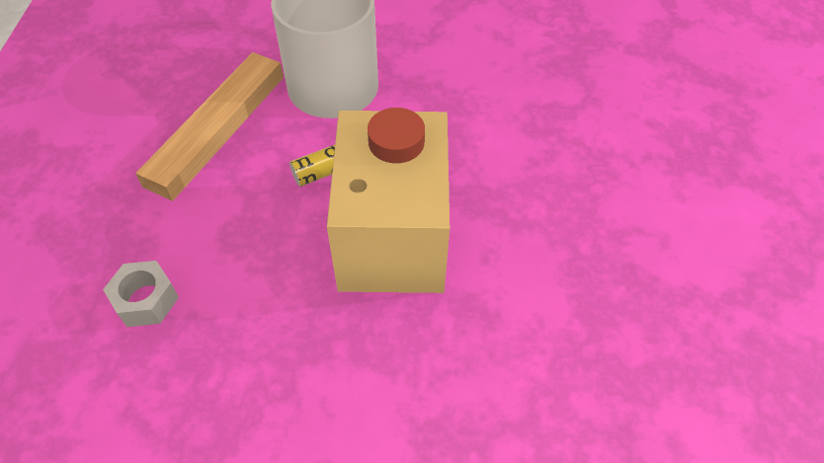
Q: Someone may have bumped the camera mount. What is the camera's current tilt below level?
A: roughly 55 degrees
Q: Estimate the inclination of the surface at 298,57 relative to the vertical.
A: roughly 0 degrees
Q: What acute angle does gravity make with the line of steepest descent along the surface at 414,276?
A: roughly 0 degrees
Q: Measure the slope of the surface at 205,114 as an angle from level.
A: roughly 0 degrees
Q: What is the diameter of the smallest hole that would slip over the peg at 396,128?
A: roughly 0.038 m
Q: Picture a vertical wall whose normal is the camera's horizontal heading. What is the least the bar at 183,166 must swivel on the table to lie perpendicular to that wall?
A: roughly 27 degrees
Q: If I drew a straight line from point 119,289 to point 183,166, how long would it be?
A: roughly 0.112 m
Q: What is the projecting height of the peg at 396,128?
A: roughly 0.013 m
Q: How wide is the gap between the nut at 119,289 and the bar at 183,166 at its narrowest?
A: roughly 0.067 m
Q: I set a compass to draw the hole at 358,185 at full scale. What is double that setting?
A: roughly 0.011 m
